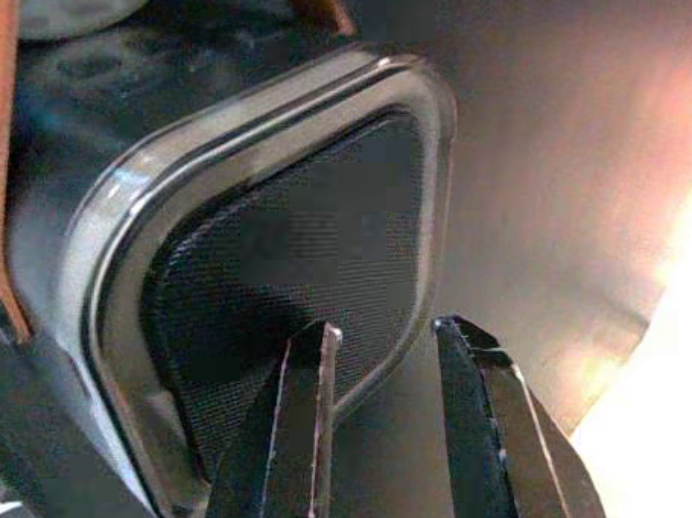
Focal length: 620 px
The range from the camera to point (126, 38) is 0.103m.
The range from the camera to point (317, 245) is 0.103m.
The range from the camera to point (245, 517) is 0.067m.
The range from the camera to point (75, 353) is 0.079m.
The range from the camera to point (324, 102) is 0.092m.
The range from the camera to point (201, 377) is 0.094m.
